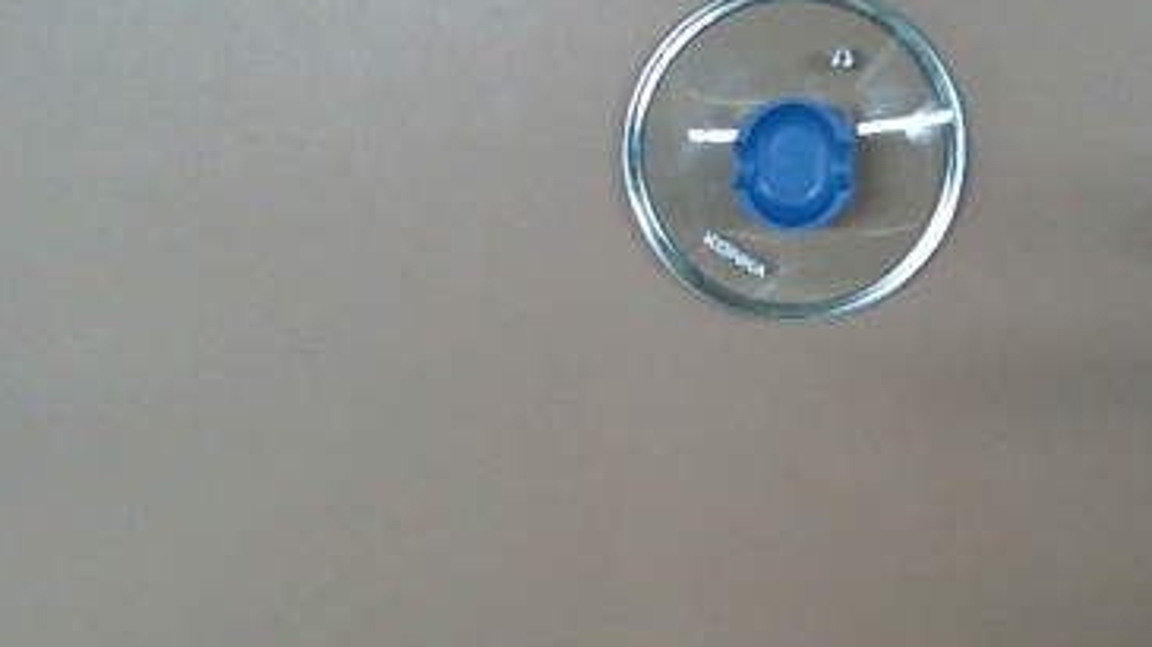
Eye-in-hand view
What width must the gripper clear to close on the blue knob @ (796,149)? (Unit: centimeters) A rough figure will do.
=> 5
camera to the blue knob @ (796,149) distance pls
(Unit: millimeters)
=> 571
